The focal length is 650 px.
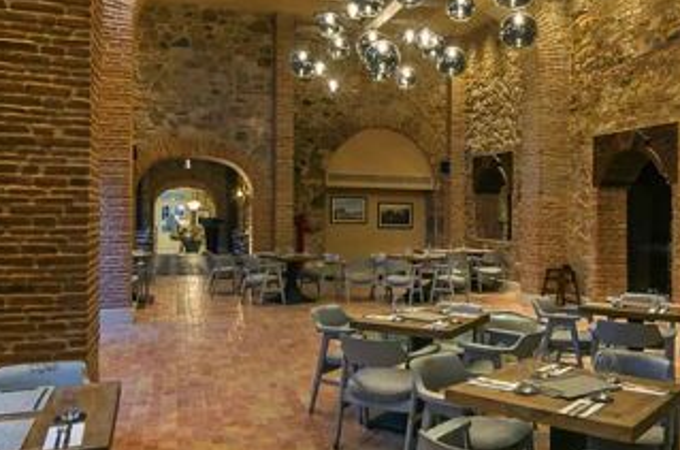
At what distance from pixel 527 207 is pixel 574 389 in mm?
7915

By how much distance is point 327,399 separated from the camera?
16.4 ft

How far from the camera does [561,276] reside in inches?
380

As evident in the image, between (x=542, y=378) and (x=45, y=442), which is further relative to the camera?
(x=542, y=378)

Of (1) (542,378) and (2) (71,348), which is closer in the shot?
(1) (542,378)

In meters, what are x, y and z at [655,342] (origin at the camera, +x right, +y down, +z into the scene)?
(2.22, 0.82, 4.35)

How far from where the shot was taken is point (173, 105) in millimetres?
12512

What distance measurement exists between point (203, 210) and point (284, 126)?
9839 mm

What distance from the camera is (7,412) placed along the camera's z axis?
2469 millimetres

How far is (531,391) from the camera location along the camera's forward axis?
2683 mm

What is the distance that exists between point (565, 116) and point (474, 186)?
3674 mm

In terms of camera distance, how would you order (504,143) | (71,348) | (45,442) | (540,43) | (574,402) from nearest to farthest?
(45,442), (574,402), (71,348), (540,43), (504,143)

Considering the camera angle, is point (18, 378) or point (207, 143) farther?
point (207, 143)

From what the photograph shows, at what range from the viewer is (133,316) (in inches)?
348

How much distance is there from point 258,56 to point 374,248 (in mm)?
4728

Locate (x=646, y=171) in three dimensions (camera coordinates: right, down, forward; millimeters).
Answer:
(4755, -812, 9631)

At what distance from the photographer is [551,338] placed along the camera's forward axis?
499 cm

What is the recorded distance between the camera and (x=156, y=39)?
40.8 feet

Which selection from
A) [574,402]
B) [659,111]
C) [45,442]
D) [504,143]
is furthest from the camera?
[504,143]

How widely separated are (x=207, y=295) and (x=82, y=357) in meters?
7.73

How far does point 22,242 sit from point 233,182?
15052 mm

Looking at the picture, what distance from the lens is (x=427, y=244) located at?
14725 millimetres

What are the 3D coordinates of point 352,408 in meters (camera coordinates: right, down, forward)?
(0.11, 1.36, 4.79)
